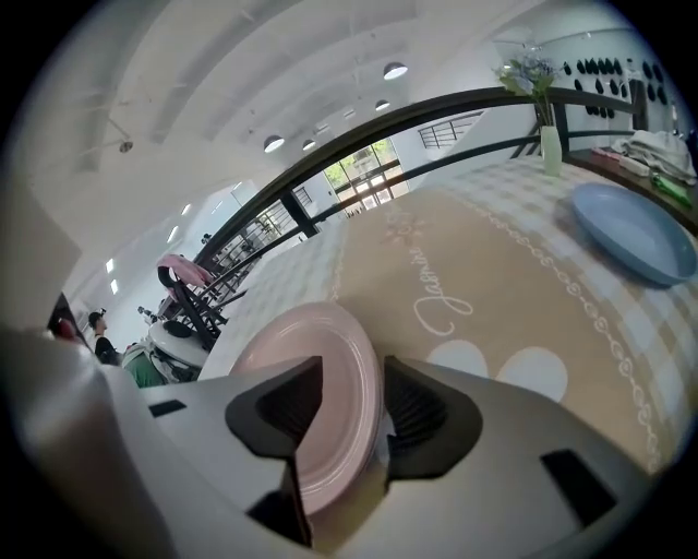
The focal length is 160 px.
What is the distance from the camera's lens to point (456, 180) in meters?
0.42

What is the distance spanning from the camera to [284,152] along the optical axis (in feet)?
17.68

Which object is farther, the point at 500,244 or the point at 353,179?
the point at 353,179

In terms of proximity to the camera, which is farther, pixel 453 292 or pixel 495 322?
pixel 453 292

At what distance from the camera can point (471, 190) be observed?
0.34m

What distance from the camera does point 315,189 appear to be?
24.376 feet

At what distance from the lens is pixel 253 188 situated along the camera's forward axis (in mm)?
4717

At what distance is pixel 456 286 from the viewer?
0.616 ft

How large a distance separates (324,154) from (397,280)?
1.869ft

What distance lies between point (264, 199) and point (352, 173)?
7.96 m

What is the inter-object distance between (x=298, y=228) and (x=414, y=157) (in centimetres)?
814.3

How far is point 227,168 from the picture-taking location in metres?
3.35

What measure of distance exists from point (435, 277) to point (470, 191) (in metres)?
0.31

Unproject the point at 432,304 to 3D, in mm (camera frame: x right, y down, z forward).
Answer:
(97, 32, 188)

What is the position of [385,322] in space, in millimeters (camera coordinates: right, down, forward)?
(42, 57, 203)

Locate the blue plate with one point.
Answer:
(633,232)

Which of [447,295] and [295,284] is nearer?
[447,295]

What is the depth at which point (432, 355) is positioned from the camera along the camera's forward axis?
5.75 inches
